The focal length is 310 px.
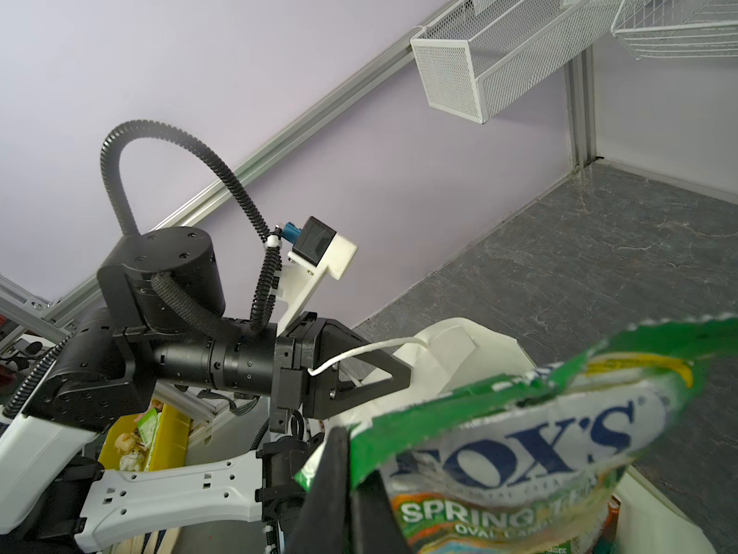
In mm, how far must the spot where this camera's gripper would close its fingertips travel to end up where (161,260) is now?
175

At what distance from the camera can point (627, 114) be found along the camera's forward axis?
59.2 centimetres

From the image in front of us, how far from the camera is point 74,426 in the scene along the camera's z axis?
0.746ft

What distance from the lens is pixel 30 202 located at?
420mm

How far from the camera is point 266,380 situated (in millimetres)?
235

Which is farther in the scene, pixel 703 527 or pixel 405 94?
pixel 405 94

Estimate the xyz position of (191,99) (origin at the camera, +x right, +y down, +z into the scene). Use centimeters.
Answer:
(-26.0, -24.2, 42.7)

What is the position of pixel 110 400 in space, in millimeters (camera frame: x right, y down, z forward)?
(-192, 86, 219)

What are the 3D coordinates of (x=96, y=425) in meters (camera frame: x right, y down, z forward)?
(-0.216, 0.110, 0.233)

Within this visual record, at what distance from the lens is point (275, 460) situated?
0.409 metres

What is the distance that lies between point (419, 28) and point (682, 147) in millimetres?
470

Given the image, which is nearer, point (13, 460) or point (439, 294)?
point (13, 460)

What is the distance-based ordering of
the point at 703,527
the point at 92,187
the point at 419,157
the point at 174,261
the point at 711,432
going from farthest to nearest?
the point at 419,157
the point at 92,187
the point at 711,432
the point at 703,527
the point at 174,261

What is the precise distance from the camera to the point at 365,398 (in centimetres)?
25.9

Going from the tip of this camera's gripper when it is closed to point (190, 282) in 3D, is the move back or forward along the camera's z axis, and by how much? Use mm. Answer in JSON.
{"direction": "forward", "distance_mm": 110}

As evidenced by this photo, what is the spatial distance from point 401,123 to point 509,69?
19.2 centimetres

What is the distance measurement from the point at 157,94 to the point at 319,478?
531 millimetres

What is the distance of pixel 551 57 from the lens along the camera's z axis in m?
0.410

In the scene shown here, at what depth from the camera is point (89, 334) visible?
0.749ft

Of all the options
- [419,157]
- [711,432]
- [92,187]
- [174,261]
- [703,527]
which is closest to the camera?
[174,261]

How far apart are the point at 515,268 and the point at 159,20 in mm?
662

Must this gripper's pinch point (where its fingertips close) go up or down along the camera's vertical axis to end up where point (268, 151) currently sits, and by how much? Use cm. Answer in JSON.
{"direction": "up", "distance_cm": 23.3}

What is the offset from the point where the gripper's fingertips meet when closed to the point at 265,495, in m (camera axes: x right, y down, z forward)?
(-0.118, 0.200, 0.280)

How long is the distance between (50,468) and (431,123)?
2.112 feet

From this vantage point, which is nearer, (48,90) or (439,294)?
(48,90)

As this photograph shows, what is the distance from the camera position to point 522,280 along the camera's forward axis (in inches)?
22.88

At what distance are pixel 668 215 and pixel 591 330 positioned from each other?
23.4 cm
